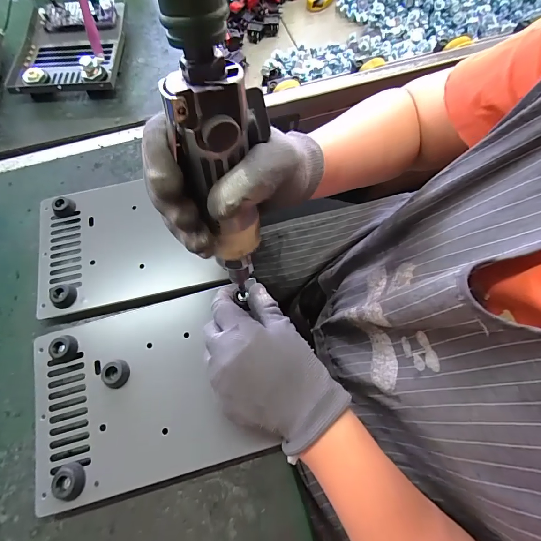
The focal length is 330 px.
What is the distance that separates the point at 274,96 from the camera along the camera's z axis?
0.450m

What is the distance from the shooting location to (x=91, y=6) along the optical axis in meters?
0.448

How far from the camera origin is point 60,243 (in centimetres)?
34.7

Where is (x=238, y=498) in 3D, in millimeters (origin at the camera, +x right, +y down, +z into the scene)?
(-31, 190, 299)

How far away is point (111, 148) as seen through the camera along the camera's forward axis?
410 millimetres

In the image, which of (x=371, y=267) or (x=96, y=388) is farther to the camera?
(x=371, y=267)

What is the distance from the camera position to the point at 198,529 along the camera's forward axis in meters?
0.292

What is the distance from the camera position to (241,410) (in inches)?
10.58

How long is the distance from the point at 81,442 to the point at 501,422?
316mm

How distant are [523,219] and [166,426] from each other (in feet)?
1.029

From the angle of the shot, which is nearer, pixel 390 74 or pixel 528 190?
pixel 528 190

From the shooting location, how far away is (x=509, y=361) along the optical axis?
23.1 cm

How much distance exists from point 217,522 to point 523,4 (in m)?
0.917

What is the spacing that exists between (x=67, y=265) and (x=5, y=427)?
162mm

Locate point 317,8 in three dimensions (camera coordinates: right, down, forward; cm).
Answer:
(9.0, -52.6, 62.9)

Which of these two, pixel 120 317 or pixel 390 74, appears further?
pixel 390 74

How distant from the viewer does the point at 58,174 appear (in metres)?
0.391

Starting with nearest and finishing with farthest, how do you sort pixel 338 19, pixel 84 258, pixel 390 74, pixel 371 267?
pixel 84 258 < pixel 371 267 < pixel 390 74 < pixel 338 19

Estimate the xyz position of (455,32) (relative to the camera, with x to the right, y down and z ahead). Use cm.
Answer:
(32.7, -43.3, 60.2)

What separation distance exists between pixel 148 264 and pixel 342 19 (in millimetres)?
623

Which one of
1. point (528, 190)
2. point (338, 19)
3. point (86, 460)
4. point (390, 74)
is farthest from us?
point (338, 19)

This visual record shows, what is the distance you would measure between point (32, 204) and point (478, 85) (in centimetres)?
47.6

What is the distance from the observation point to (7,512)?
28.2cm
